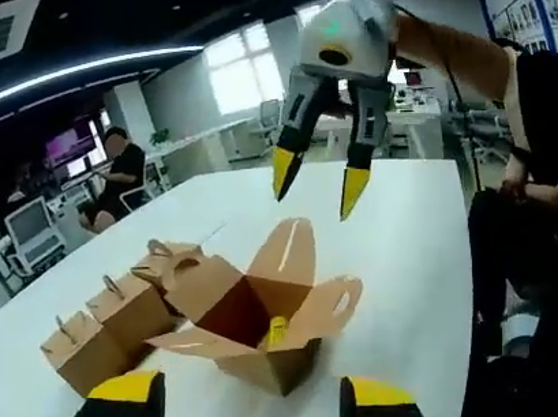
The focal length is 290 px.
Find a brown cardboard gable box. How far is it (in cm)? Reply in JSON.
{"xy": [231, 304], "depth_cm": 34.4}
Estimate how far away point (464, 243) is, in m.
0.386
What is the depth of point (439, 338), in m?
0.268
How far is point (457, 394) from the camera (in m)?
0.201
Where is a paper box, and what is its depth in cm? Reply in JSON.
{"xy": [82, 352], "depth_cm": 31.8}
